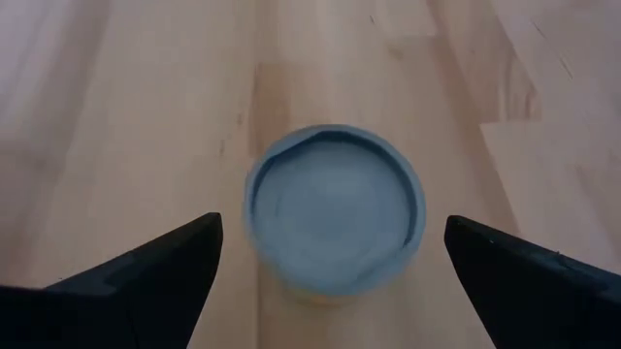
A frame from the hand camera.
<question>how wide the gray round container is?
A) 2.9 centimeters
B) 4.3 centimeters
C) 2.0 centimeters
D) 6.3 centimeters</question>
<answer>D)</answer>
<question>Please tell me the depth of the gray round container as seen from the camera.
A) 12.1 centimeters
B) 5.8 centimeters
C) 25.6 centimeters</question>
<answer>A)</answer>
